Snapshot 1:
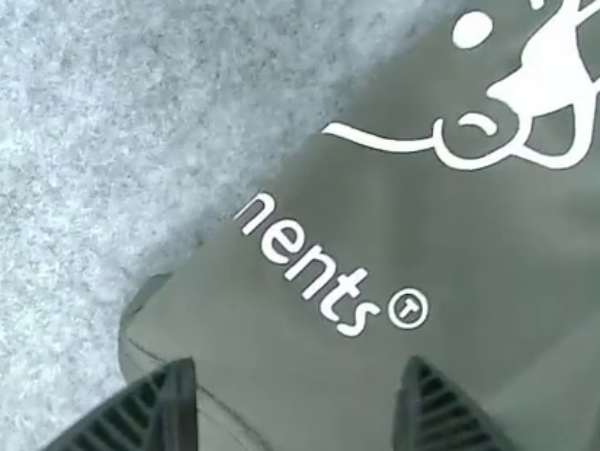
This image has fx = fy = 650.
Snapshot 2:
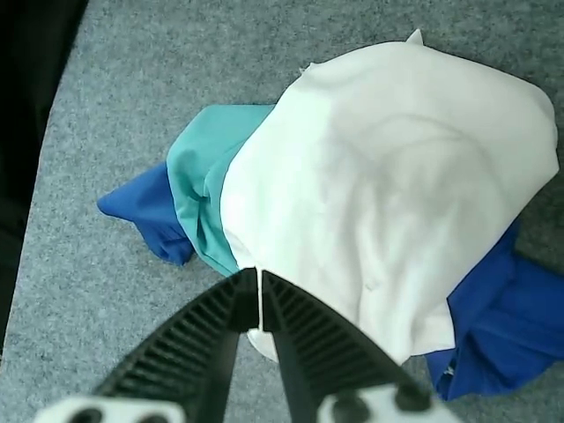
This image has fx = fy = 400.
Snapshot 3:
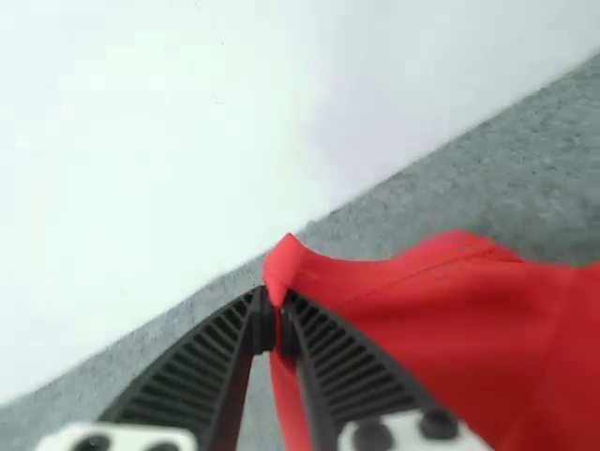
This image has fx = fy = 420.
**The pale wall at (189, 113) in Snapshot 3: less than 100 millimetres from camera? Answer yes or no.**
No.

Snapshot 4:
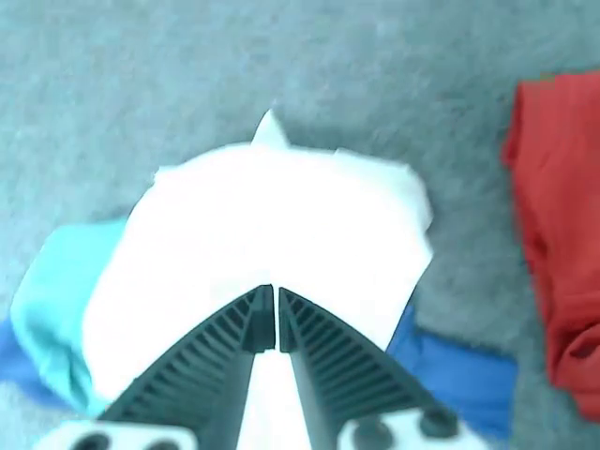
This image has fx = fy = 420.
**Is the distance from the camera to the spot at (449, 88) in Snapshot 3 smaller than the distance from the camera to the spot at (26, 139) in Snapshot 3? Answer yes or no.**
No.

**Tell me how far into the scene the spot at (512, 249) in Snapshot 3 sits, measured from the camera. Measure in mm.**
Roughly 304 millimetres.

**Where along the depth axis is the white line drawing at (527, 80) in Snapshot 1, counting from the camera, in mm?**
It's about 208 millimetres away.

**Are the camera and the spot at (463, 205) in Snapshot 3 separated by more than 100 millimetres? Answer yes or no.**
Yes.

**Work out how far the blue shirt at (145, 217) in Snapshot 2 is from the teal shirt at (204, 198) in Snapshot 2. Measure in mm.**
48 millimetres

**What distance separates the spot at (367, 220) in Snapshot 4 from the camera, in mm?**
About 226 millimetres.

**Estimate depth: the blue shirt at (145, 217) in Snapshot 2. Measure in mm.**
Estimated at 306 millimetres.

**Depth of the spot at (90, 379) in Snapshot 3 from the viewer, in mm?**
I'd estimate 418 millimetres.

